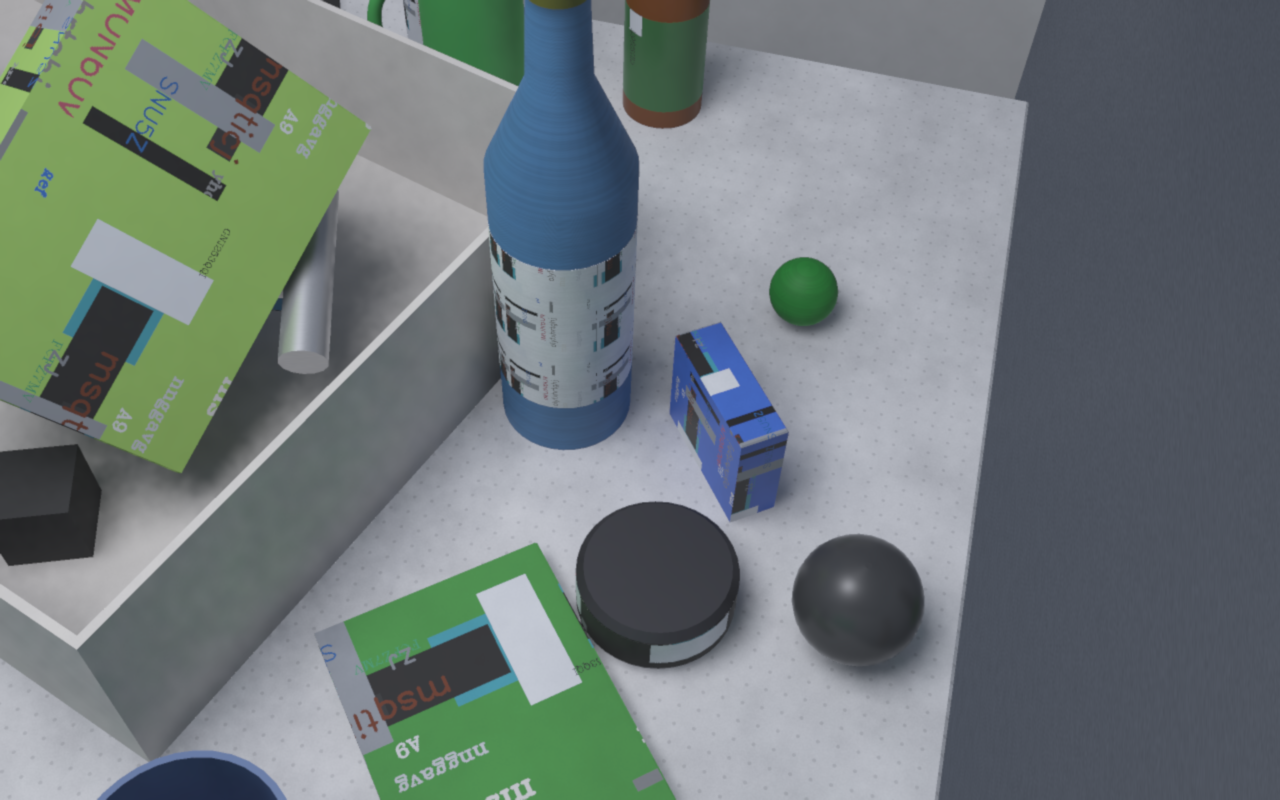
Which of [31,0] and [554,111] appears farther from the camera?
[31,0]

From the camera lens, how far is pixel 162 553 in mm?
572

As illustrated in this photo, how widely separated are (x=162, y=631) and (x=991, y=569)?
44.96 inches

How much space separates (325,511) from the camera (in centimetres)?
67.6

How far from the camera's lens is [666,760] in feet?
2.121

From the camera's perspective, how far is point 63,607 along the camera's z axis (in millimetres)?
685

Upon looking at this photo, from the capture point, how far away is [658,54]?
88.8 cm

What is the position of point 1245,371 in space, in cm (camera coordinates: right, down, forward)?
(80.4, -3.8, 174.3)

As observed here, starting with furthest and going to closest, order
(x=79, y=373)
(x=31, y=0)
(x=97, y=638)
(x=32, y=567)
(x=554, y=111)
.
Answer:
1. (x=31, y=0)
2. (x=32, y=567)
3. (x=79, y=373)
4. (x=554, y=111)
5. (x=97, y=638)

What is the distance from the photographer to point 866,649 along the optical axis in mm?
641

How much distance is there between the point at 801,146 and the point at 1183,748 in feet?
2.856

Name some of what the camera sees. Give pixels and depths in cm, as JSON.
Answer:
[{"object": "box", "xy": [727, 421], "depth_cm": 68.7}, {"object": "ball", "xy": [858, 600], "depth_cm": 63.5}]

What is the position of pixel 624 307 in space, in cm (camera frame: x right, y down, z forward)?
(-0.8, -4.9, 69.1)

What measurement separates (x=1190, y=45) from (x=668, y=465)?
1.796 m

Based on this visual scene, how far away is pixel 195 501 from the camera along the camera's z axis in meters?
0.728

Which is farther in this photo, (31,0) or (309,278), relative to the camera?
(31,0)

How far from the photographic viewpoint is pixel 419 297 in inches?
26.37

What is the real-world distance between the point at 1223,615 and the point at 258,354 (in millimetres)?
1187
